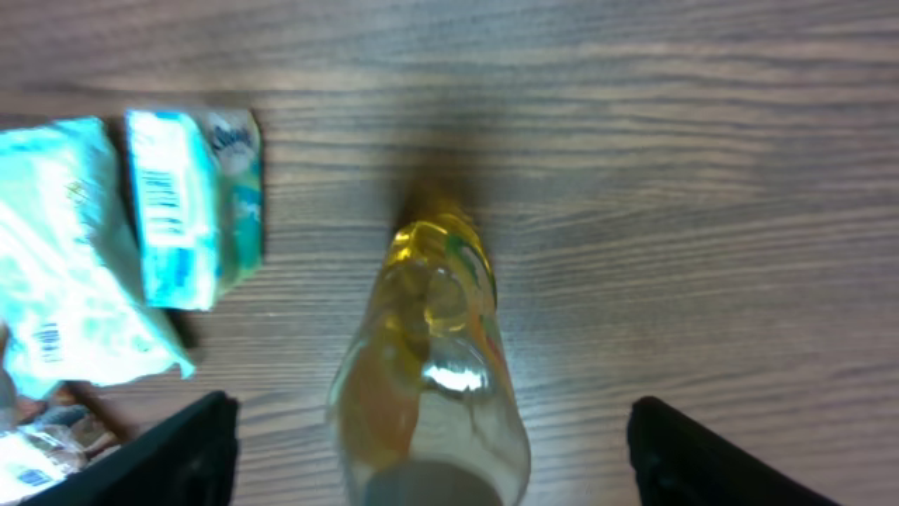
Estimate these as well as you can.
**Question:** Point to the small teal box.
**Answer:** x=176, y=211

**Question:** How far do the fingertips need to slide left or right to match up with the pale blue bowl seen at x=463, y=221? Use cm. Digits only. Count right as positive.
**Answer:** pale blue bowl not visible

